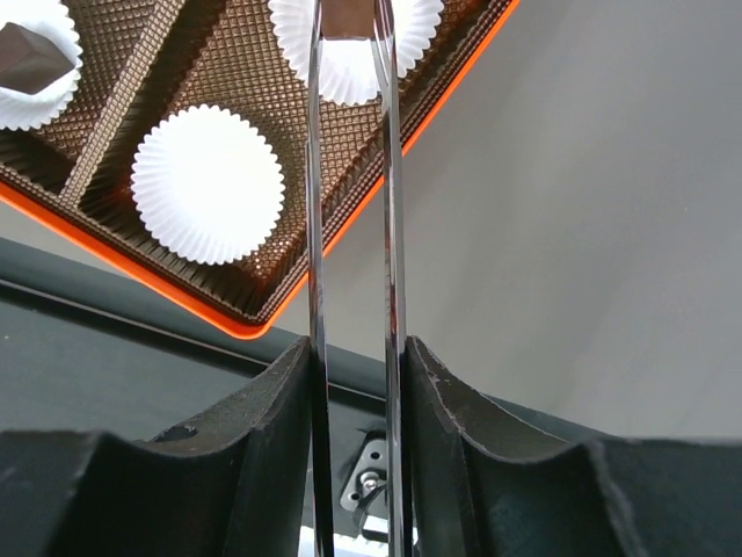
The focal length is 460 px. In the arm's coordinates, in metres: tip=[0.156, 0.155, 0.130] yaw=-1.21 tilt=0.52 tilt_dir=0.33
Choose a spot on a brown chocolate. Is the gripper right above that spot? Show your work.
Brown chocolate: pixel (31, 63)
Going straight down, the gripper lands at: (358, 245)
Offset right in the image: about -0.144 m
Offset up in the image: about 0.091 m
Image right, in the arm's axes = (cos(yaw), sin(yaw)) = (cos(-1.21), sin(-1.21)) = (0.353, -0.936)
Image up, in the arm's axes = (-sin(yaw), cos(yaw)) = (0.936, 0.353)
Move = offset right * image right + offset up * image up = -0.144 * (0.353, -0.936) + 0.091 * (0.936, 0.353) = (0.034, 0.167) m
Goal = tip + move = (0.156, 0.155) + (0.034, 0.167) = (0.190, 0.322) m
Distance to move = sqrt(0.034^2 + 0.167^2) = 0.170 m
Lined up (within 0.02 m)? 0.170 >= 0.02, so no
